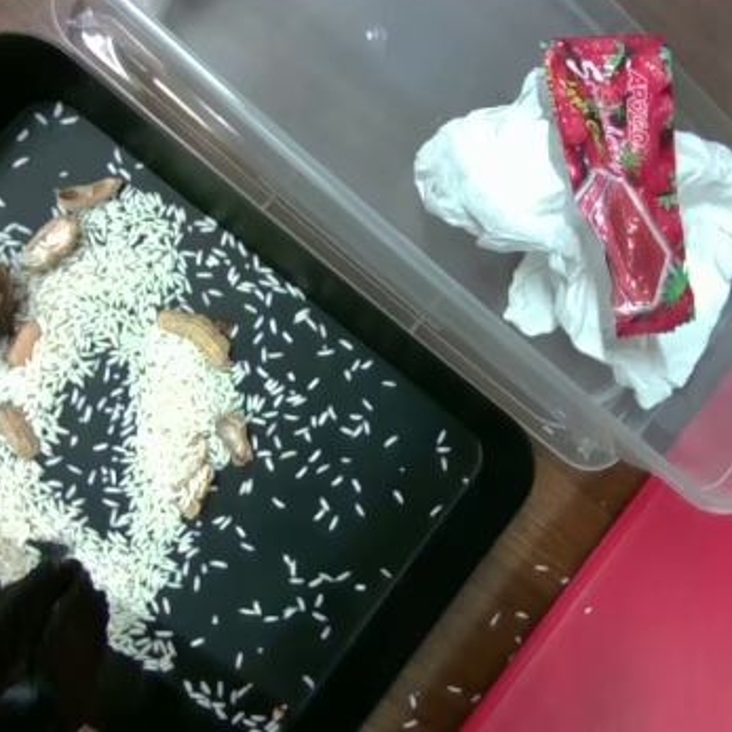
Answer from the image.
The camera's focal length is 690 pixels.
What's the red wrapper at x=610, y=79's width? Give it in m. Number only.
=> 0.04
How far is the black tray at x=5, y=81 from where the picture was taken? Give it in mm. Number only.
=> 263
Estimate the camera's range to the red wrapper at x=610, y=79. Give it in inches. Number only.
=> 12
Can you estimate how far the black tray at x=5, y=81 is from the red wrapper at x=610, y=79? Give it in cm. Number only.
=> 25
